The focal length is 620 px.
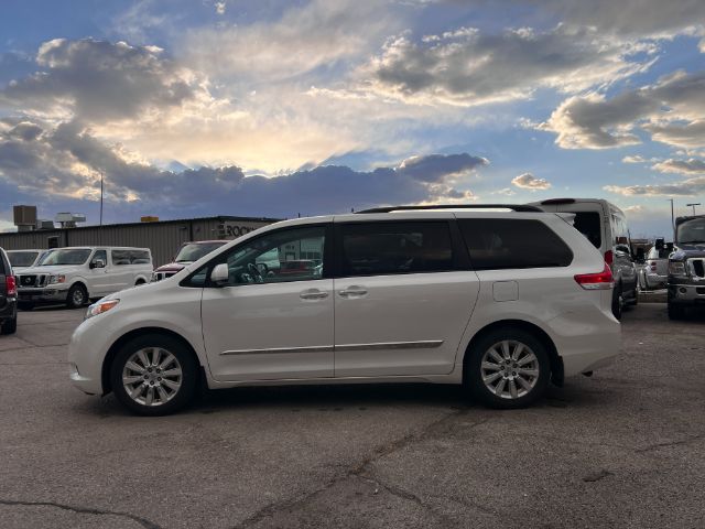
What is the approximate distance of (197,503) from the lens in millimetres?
3510

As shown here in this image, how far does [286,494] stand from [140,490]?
90 centimetres

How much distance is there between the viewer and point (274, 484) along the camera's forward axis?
376 cm

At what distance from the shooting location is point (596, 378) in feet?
21.7

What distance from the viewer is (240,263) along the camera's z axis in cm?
544

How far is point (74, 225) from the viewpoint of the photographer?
40969 mm

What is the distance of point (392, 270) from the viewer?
17.7 feet

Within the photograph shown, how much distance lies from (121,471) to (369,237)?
272 cm

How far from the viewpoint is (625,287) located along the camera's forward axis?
12.6 metres

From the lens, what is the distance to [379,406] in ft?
18.2

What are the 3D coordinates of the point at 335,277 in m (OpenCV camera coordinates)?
(-0.15, 0.11, 5.36)

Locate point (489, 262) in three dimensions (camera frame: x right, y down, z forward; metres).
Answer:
(1.21, -0.01, 5.45)

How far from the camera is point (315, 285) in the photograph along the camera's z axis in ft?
17.4

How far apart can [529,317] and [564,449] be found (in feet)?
4.27

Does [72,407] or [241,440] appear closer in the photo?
[241,440]

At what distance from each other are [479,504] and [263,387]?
339 centimetres

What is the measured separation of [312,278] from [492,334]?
164 centimetres

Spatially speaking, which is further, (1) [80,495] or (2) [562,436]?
(2) [562,436]

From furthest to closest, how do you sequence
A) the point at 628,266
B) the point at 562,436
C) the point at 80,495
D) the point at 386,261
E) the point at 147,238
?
1. the point at 147,238
2. the point at 628,266
3. the point at 386,261
4. the point at 562,436
5. the point at 80,495

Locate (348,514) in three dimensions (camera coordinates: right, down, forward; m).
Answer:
(-0.02, 1.35, 3.33)

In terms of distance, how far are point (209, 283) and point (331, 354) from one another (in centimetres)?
122

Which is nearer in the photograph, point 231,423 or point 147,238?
point 231,423

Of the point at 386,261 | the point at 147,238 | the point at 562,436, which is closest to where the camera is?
the point at 562,436
